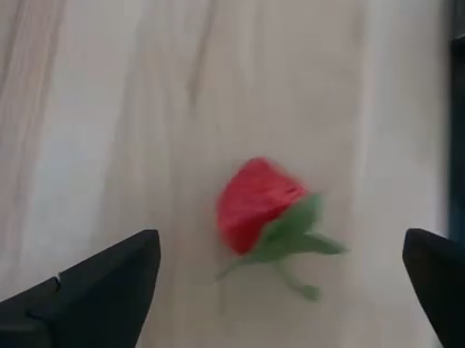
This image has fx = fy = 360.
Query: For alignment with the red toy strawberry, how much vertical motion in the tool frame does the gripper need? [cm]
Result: up 1.1 cm
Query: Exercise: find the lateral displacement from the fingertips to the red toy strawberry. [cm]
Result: left 0.5 cm
